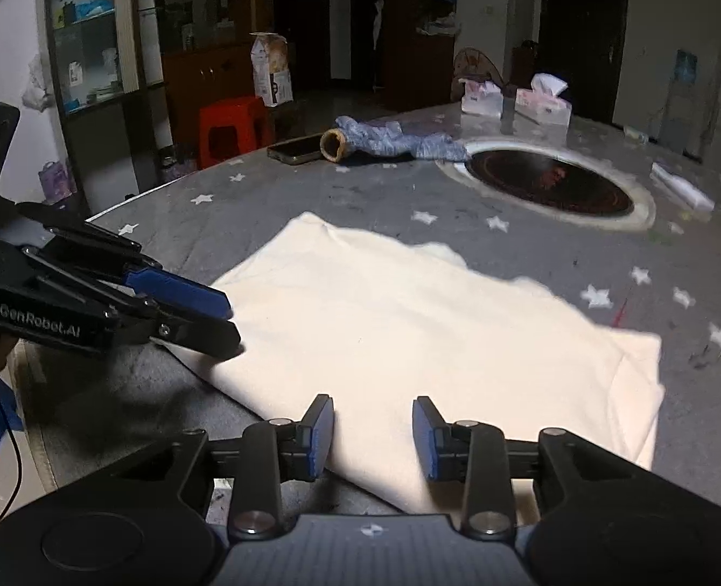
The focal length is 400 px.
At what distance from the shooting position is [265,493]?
0.207 feet

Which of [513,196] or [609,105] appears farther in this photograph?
[609,105]

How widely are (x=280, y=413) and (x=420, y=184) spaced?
12.80 inches

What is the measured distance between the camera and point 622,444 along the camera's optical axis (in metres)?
0.143

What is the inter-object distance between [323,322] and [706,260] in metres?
0.425

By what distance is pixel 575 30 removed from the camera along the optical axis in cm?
341.9

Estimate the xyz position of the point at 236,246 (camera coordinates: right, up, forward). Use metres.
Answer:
(-0.103, 0.039, 0.322)

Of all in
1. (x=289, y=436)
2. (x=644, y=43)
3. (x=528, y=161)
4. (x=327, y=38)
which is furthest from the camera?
(x=327, y=38)

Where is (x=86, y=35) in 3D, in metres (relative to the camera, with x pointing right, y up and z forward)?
(-1.122, 1.062, 1.082)

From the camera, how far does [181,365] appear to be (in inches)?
8.55

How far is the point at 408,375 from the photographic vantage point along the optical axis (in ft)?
0.619

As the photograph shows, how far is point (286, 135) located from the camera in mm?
2358

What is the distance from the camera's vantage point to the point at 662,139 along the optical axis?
10.927ft

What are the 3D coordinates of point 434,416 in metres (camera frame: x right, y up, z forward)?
(0.021, -0.036, 0.111)

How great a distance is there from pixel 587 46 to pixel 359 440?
16.835 feet

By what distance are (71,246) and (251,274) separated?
0.396 feet

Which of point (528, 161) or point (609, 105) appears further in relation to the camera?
point (609, 105)

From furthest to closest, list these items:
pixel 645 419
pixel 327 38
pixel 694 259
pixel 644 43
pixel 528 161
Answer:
1. pixel 327 38
2. pixel 644 43
3. pixel 528 161
4. pixel 694 259
5. pixel 645 419

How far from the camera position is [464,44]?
3.616m

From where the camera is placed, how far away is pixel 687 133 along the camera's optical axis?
10.047 ft

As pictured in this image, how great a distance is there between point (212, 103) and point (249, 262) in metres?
2.136

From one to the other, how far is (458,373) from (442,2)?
14.540ft

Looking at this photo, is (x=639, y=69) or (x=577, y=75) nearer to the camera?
(x=639, y=69)
